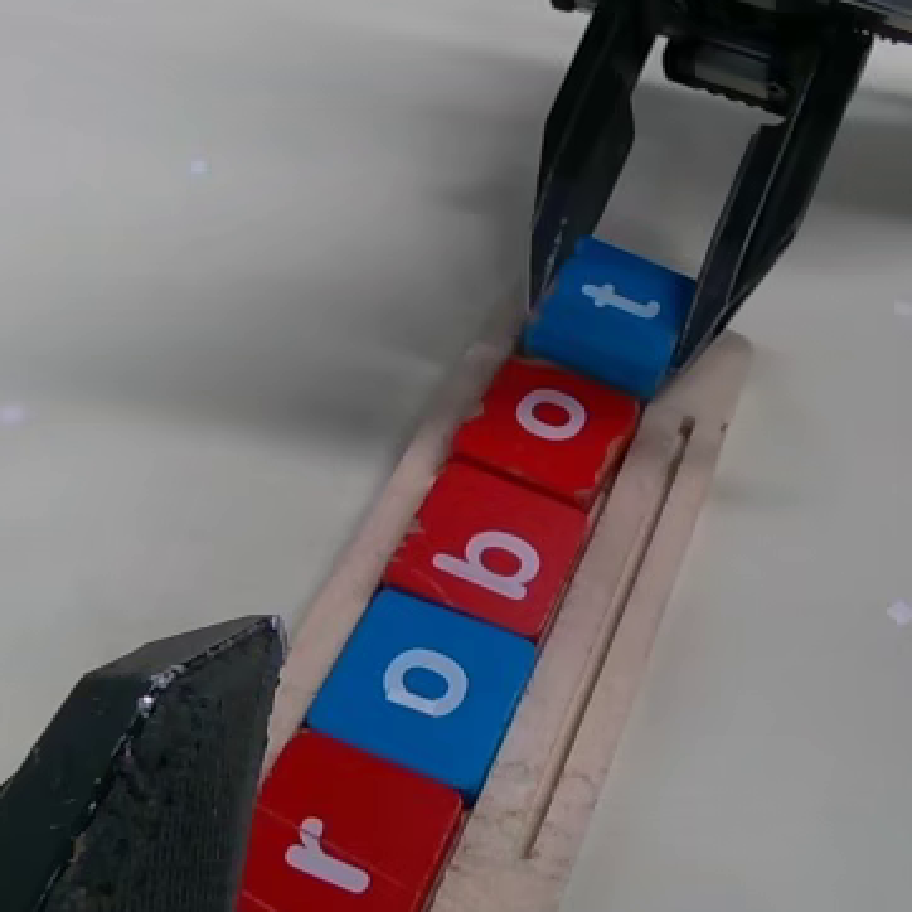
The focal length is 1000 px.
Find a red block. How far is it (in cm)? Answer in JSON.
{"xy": [351, 840], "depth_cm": 14.8}
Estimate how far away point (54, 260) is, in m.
0.214
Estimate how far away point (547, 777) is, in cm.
16.1
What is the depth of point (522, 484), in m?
0.190
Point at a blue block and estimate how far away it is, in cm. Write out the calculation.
Position in the image: (424, 684)
Edges: (346, 649), (508, 726)
Apparent size = sqrt((508 - 346)^2 + (726 - 649)^2) = 179 px
True size: about 3.0 cm
Depth = focal length * true size / apparent size = 1000 * 3.0 / 179 = 16.8 cm
